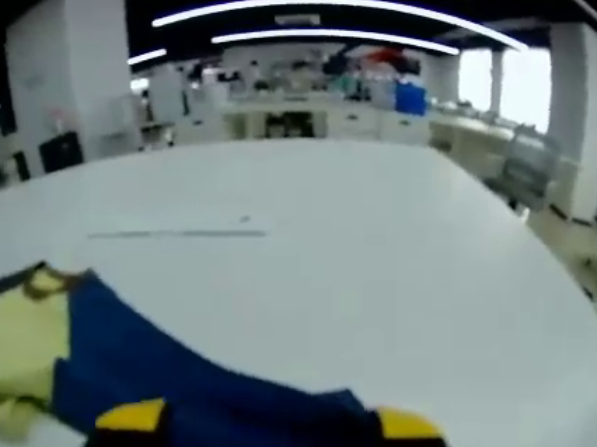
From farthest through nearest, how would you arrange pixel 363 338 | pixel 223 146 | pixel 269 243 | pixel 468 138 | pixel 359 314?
pixel 468 138 > pixel 223 146 > pixel 269 243 > pixel 359 314 > pixel 363 338

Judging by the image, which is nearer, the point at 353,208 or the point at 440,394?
the point at 440,394

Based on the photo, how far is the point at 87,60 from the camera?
77.93 inches

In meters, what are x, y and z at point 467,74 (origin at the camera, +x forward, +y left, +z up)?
(5.074, -3.698, 3.372)

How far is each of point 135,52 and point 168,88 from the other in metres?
5.071

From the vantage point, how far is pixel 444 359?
0.194 m

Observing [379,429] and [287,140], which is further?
[287,140]

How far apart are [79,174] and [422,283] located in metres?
1.063

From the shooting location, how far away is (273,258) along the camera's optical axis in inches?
12.64

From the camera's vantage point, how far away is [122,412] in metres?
0.077

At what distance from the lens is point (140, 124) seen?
2.230m

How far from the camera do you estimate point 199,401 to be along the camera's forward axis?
15.7 centimetres

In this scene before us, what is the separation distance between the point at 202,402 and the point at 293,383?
64mm

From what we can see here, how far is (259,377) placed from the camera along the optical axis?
18.5 cm

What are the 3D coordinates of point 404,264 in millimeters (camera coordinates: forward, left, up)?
(310, -118, -41)

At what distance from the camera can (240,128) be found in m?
2.684

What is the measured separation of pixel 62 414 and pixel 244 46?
7.278m

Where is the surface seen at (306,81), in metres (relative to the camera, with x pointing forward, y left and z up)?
(5.317, -0.214, 2.793)

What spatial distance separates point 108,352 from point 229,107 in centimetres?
244.6

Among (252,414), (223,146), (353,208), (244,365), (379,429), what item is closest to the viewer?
(379,429)

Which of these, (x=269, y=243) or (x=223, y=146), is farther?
(x=223, y=146)

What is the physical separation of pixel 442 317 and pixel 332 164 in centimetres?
46.6

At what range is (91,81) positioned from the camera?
209.7 cm
